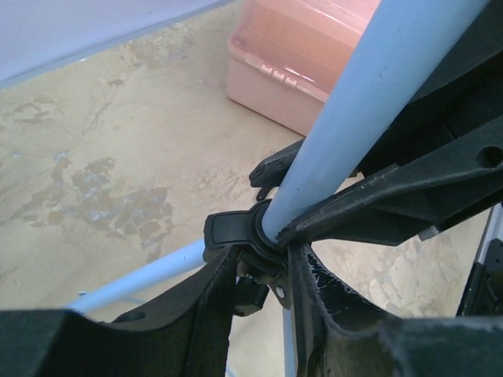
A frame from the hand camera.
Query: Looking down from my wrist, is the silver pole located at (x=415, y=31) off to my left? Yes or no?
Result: No
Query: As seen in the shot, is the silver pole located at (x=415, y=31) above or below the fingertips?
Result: Above
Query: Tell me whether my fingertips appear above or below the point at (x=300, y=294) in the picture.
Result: Above
